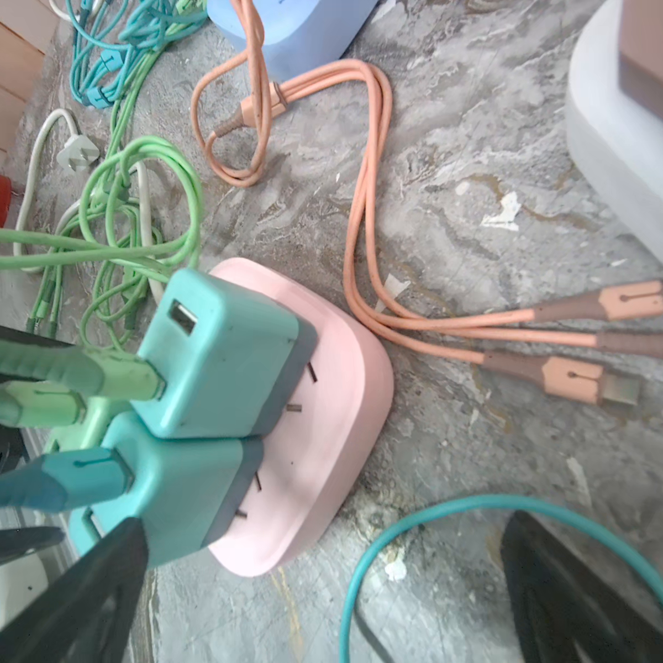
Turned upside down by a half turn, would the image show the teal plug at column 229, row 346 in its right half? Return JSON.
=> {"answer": "yes"}
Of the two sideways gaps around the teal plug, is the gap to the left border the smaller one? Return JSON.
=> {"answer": "yes"}
